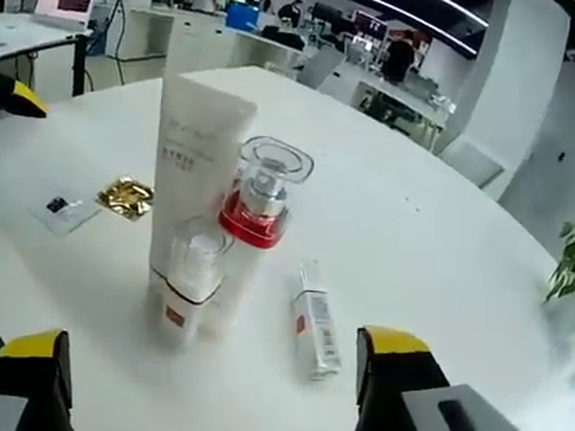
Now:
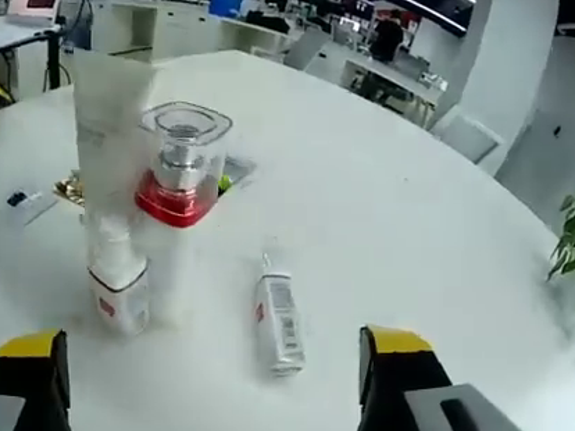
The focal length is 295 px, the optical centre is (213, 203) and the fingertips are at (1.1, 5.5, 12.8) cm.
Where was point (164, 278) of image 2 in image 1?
[232, 292]
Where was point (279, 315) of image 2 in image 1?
[319, 325]
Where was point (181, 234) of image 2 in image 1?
[257, 253]
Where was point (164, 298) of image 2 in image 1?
[227, 309]
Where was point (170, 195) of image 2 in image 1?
[254, 219]
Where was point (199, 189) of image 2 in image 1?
[278, 217]
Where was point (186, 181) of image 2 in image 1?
[271, 209]
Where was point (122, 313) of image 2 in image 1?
[192, 323]
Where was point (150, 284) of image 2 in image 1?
[220, 297]
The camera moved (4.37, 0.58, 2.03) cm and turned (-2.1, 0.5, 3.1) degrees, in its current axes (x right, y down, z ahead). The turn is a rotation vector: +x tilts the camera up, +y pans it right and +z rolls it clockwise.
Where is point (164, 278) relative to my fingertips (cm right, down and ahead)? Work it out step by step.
In image 1: (232, 292)
Lens distortion: small
With the camera's turn undone = (232, 292) rotated by (2.1, -0.5, -3.1) degrees = (234, 279)
Parallax in x = 234 − 164 = 70 px
Pixels from centre = 234 − 213 = 21 px
Depth = (focal length × move right − pixels from centre × move ahead) / parallax = (295 × 4.37 − 21 × 2.03) / 70 = (1289.15 − 42.63) / 70 = 1246.52 / 70 = 17.8 cm
Right of the camera ≈ -3.1 cm
Down from the camera ≈ 4.7 cm
Offset = (right, down, depth) − fingertips = (-3.1, 4.7, 17.8) − (1.1, 5.5, 12.8) = (-4.2, -0.8, 5.0) cm
Between the fingers? no
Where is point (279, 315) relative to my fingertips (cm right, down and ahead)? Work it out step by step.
In image 1: (319, 325)
Lens distortion: too large to triangulate
Depth ≈ 21.3 cm
Right of the camera ≈ 5.1 cm
Down from the camera ≈ 8.7 cm
Offset = (right, down, depth) − fingertips = (5.1, 8.7, 21.3) − (1.1, 5.5, 12.8) = (4.0, 3.2, 8.5) cm
Between the fingers? no
